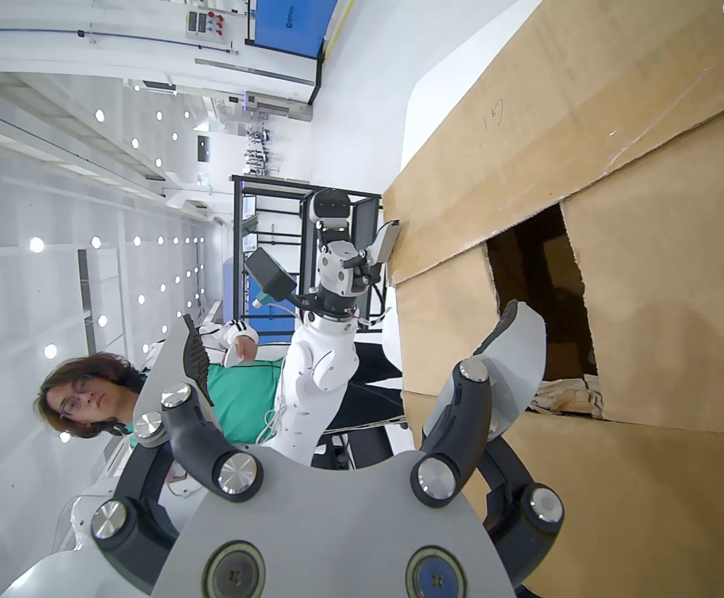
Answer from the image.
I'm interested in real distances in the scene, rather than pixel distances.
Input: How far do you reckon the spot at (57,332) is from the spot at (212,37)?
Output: Around 450.3 centimetres, point to point.
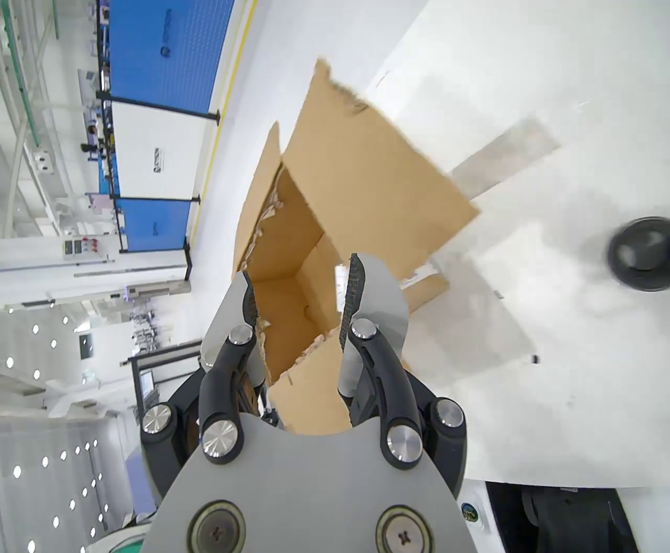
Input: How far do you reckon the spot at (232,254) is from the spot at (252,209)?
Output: Around 272.9 centimetres, point to point.
